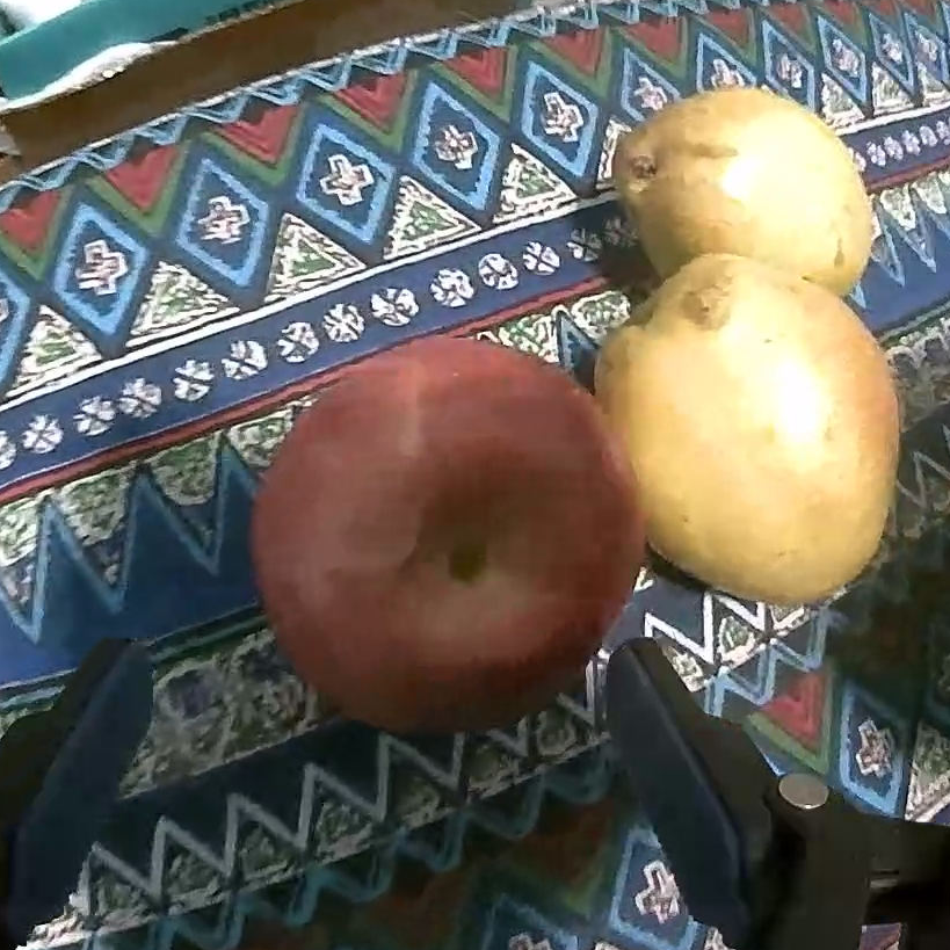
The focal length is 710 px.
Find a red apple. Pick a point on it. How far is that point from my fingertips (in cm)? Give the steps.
Where the fingertips would meet: pixel (373, 639), depth ≈ 13.1 cm
Red apple: pixel (447, 528), depth ≈ 10.9 cm
Forward = object depth - fingertip depth = 10.9 - 13.1 = -2.2 cm
Right of the fingertips ≈ 1.1 cm
Down from the fingertips ≈ -2.3 cm
Straight-line distance = sqrt(forward^2 + right^2 + down^2) = sqrt((-2.2)^2 + 1.1^2 + (-2.3)^2) = 3.4 cm
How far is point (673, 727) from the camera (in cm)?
8.5
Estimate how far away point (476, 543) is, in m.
0.11
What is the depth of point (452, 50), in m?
0.20
